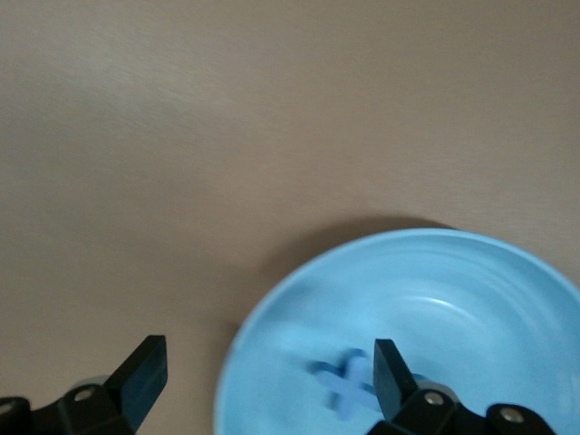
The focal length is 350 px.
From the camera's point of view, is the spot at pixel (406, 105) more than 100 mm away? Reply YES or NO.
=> YES
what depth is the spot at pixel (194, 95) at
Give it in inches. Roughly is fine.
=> roughly 7 in
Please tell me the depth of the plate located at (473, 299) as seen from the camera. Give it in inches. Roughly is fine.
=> roughly 7 in
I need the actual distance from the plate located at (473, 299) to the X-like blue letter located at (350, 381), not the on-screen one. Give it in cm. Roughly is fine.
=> roughly 8 cm
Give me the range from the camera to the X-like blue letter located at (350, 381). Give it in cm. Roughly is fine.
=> roughly 19 cm
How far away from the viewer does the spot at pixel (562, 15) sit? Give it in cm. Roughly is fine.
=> roughly 17 cm
